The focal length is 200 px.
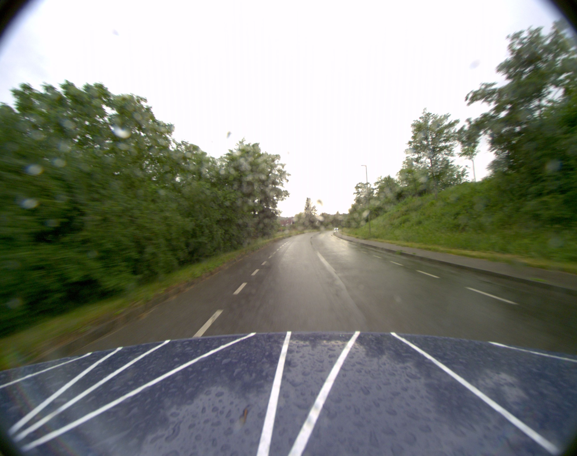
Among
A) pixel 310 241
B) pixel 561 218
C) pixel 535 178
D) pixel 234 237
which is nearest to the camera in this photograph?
pixel 561 218

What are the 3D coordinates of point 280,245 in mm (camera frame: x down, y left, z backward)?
(1482, 882, -19917)

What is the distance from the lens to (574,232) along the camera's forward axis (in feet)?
23.6

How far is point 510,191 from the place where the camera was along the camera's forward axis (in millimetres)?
11505

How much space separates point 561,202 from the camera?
757 centimetres

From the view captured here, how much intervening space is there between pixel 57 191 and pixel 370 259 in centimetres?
1134

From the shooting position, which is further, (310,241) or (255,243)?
(310,241)

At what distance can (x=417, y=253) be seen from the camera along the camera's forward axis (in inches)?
418

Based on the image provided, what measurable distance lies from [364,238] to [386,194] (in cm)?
2667

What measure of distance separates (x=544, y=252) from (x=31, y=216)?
14.0 meters

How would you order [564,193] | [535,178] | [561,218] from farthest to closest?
1. [535,178]
2. [564,193]
3. [561,218]

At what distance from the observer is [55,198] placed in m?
4.24

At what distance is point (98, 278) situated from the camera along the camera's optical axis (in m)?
3.97

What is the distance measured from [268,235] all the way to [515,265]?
21.6m

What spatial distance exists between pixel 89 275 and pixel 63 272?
44 centimetres

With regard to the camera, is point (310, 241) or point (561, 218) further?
point (310, 241)

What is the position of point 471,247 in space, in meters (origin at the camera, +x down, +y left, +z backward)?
(0.81, -8.69, -9.67)

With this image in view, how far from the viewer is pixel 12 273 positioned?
8.44 ft

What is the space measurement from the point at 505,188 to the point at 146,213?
17430 mm

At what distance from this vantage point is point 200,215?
8.62m

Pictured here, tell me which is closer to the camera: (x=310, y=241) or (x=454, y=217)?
(x=454, y=217)

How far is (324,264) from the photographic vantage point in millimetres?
8928

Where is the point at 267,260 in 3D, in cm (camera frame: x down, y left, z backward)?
(161, 121, -1094)
